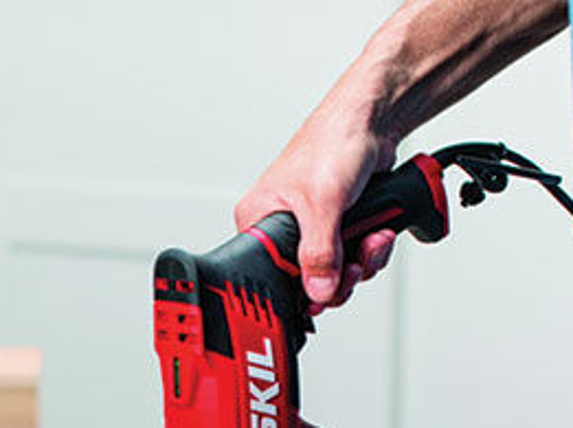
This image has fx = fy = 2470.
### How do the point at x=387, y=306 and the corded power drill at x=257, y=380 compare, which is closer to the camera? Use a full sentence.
Of the two, the point at x=387, y=306 and the corded power drill at x=257, y=380, the one nearest the camera is the corded power drill at x=257, y=380.

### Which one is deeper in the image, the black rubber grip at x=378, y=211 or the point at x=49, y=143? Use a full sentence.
Of the point at x=49, y=143 and the black rubber grip at x=378, y=211, the more remote from the camera is the point at x=49, y=143.

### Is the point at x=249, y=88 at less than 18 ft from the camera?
yes

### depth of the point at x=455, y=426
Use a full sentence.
In camera coordinates, the point at x=455, y=426 has a depth of 9 ft.

